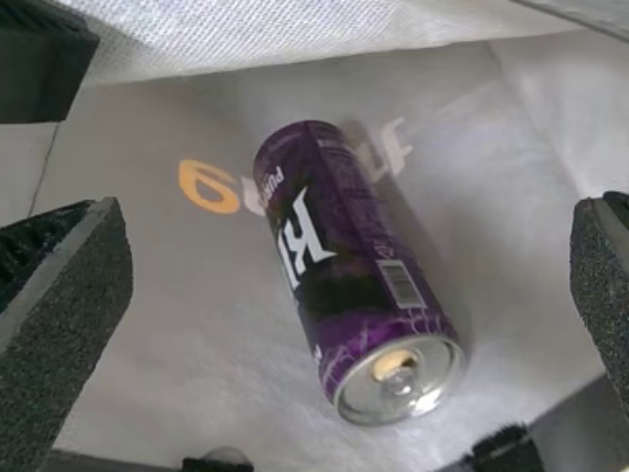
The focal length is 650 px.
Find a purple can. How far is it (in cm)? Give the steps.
Position in the image: (357, 271)
Opposite edges: (294, 301), (404, 246)
Span in the image = sqrt((404 - 294)**2 + (301 - 246)**2) = 123 px
Real span ~ 5.2 cm
Depth = focal length * real span / span in the image = 650 * 5.2 / 123 = 27.5 cm
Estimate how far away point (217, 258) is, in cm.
31.5
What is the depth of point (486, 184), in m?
0.315
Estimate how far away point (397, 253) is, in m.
0.280
